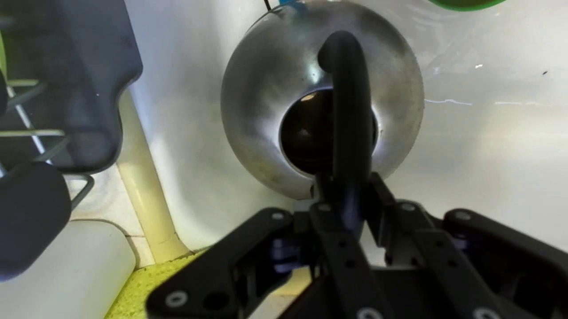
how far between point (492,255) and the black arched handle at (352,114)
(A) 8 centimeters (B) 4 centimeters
A
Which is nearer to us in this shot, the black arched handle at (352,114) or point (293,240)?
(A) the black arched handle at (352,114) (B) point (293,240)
B
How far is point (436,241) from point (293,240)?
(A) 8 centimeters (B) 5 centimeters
B
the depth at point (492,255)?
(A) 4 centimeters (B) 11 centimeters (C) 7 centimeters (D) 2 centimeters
B
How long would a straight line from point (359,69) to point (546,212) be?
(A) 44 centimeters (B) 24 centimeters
A
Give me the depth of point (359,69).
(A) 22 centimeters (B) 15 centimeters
B
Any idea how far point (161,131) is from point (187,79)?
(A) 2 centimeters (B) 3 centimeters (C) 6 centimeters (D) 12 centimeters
C
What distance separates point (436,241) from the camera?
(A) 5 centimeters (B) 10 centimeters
B
